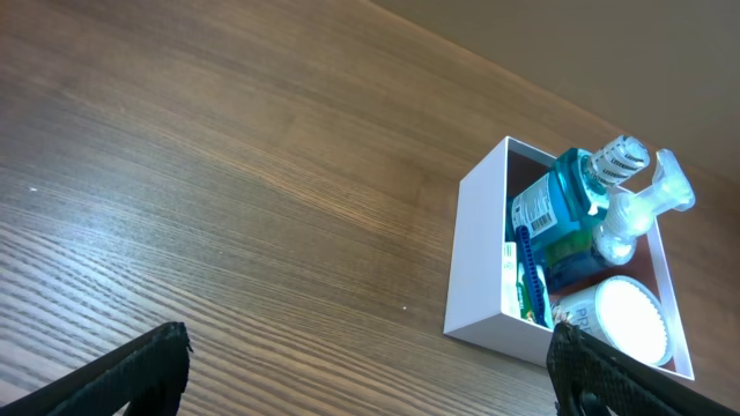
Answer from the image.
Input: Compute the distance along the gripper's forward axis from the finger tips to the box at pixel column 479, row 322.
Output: ~6.6 in
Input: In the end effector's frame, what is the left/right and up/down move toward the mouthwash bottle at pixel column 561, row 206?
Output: 6.9 in right, 3.0 in down
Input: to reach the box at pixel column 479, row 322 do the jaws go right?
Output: yes
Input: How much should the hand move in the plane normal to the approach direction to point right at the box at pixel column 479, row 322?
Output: 3.6 in right, 5.9 in down
